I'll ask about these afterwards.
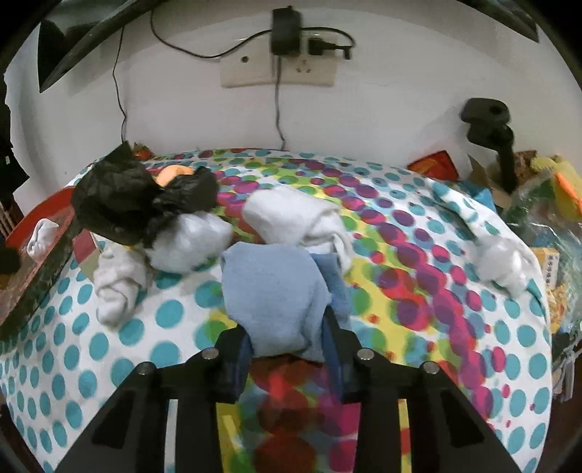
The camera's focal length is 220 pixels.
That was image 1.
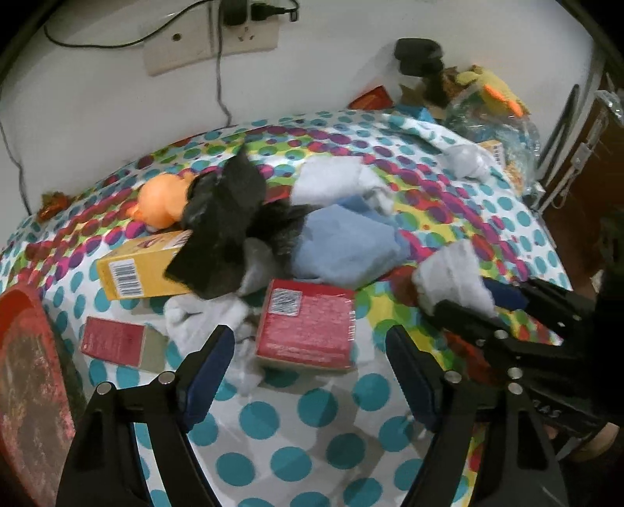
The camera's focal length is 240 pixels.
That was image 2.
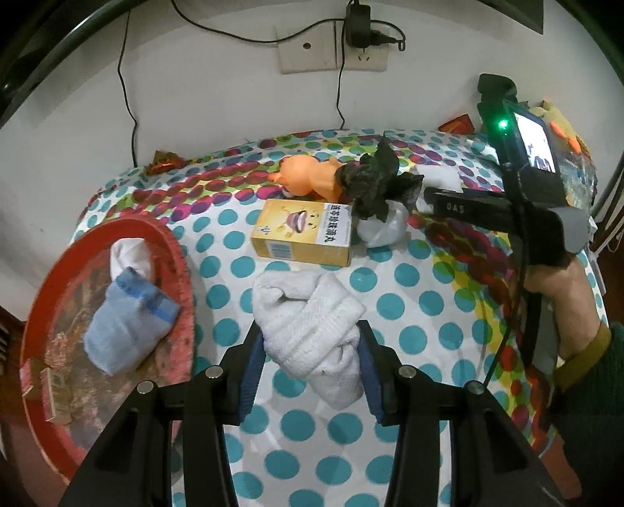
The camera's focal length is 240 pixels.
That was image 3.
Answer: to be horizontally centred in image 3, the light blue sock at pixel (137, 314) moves right.
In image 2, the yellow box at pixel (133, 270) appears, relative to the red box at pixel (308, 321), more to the left.
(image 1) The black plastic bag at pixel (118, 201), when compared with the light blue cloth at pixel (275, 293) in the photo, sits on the left.
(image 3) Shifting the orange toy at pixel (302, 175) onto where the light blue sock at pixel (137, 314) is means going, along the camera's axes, 131 mm to the left, 134 mm down and 86 mm back.
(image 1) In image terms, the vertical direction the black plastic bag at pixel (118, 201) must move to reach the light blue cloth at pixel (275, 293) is down.
